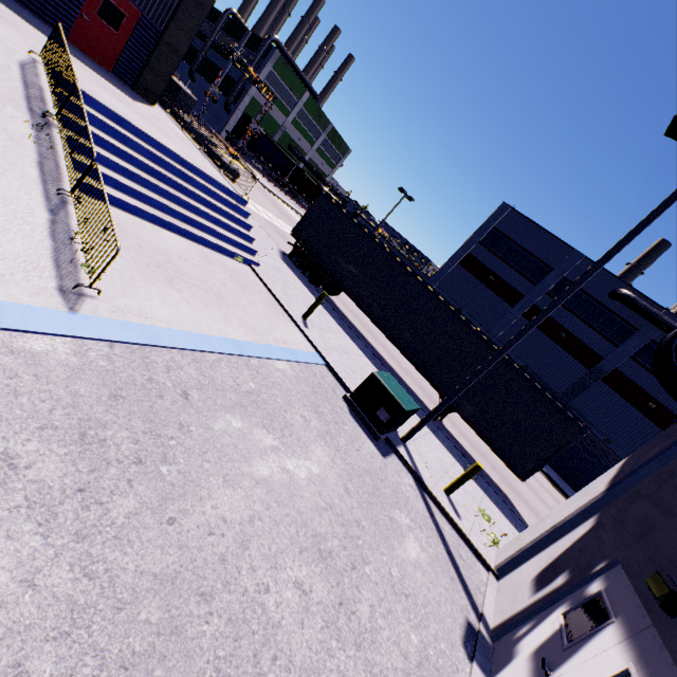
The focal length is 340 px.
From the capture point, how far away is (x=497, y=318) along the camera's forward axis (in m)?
32.2

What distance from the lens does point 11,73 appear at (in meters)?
6.66

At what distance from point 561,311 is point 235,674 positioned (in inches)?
1348

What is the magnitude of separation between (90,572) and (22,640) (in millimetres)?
532

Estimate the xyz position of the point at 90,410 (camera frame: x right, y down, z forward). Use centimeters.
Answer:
(-286, 84, 391)

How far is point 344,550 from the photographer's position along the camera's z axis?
504 cm

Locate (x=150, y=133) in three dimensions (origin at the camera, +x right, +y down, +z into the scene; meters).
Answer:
(-5.60, -6.11, 10.10)

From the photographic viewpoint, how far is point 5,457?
3.02 meters

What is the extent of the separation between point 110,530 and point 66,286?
147 inches

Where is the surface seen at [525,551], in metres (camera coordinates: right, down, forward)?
(4.06, 4.64, 7.36)

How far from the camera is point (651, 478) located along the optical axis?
6.43m

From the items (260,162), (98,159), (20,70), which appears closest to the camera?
(20,70)

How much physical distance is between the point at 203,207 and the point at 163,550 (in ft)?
34.2

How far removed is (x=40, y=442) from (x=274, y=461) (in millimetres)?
3001

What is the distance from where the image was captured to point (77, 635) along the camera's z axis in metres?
2.51

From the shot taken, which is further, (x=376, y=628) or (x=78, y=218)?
(x=78, y=218)

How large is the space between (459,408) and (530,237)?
26.0m

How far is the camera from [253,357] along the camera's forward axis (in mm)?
7508

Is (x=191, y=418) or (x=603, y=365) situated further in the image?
(x=603, y=365)

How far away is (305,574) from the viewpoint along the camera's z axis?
4.25m

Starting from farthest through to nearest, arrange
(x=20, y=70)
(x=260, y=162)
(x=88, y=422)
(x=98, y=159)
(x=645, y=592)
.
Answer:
1. (x=260, y=162)
2. (x=98, y=159)
3. (x=20, y=70)
4. (x=645, y=592)
5. (x=88, y=422)

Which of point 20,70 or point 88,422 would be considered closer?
point 88,422

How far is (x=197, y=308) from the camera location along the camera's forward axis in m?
7.35
